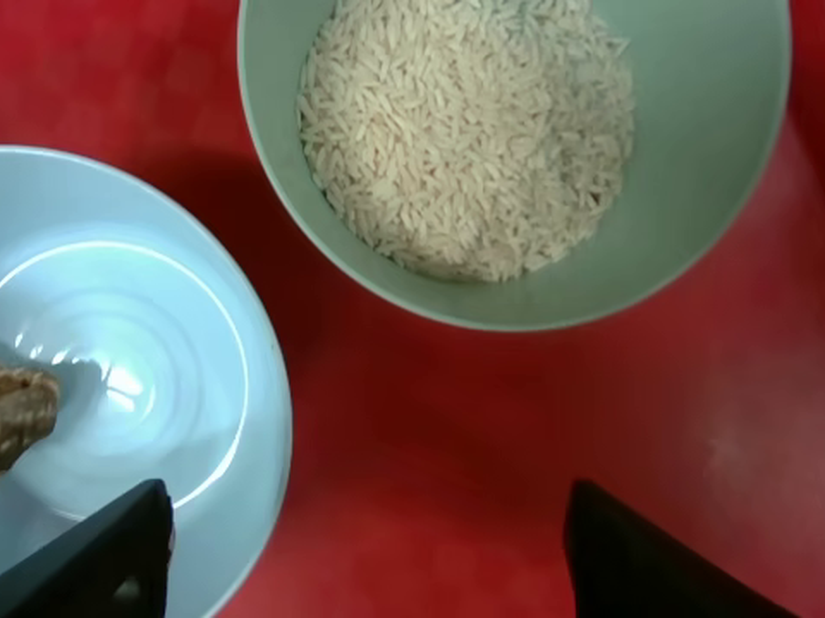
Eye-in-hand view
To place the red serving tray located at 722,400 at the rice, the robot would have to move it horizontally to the left in the image.
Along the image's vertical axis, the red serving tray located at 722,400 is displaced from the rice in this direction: down.
